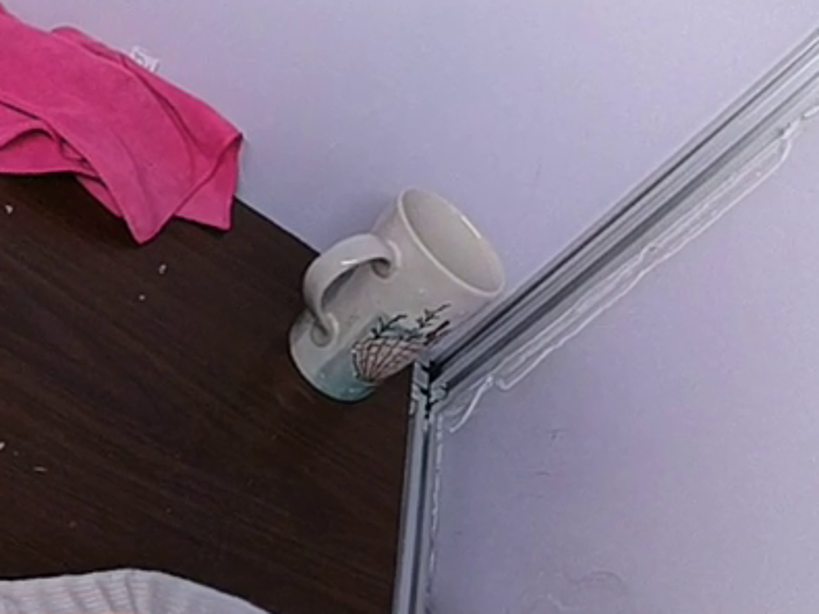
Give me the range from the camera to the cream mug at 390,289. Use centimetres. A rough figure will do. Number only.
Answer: 42
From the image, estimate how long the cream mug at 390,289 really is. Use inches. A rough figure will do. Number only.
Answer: 6
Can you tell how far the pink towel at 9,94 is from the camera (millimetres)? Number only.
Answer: 411
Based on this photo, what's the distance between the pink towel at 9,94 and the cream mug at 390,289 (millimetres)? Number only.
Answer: 293
